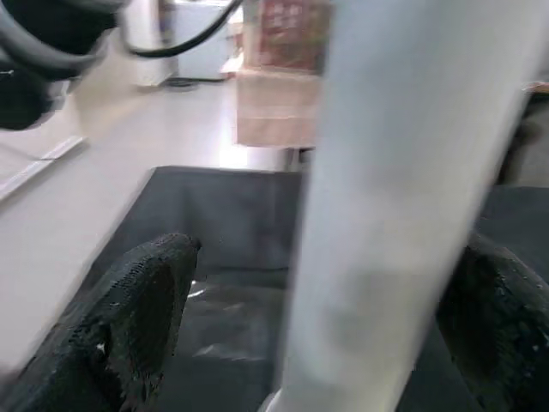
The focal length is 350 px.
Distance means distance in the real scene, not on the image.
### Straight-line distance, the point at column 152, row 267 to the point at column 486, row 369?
2.8 inches

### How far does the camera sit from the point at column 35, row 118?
10.1 inches

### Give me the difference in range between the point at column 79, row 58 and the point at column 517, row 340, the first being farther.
6.4 inches

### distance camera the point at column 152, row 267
3.0 inches

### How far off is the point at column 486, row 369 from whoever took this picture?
2.7 inches

